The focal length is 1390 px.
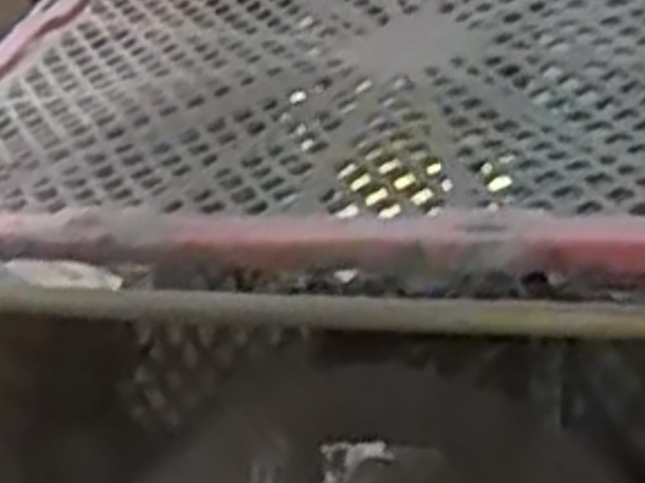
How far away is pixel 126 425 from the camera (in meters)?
0.768

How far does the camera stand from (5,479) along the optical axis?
703 mm

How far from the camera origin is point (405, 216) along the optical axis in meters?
0.523

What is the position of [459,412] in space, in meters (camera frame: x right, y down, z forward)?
(0.064, 0.079, 0.645)

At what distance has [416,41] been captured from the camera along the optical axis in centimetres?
67.0

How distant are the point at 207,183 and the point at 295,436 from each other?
7.67 inches

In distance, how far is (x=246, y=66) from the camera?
687mm

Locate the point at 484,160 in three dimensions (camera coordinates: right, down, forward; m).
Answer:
(0.065, -0.033, 0.561)

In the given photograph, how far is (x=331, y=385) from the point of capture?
0.715m

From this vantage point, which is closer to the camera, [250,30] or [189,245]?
[189,245]

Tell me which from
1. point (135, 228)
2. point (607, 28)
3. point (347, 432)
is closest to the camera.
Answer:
point (135, 228)

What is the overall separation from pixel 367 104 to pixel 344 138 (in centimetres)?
2.8

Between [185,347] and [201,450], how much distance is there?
58 millimetres

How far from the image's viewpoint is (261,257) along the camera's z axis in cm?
52.8

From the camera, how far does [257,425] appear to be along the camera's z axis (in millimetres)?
745

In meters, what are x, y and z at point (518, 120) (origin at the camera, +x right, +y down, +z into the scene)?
(0.082, -0.051, 0.582)

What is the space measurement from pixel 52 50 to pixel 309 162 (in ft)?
0.748

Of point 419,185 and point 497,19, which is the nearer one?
point 419,185

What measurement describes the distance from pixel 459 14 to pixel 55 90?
0.688 ft

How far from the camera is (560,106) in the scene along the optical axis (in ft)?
1.932

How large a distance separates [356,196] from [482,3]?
0.583 feet

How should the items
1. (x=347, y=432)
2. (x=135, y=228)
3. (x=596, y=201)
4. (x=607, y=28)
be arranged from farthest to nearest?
(x=347, y=432), (x=607, y=28), (x=135, y=228), (x=596, y=201)

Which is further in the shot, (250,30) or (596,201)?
(250,30)
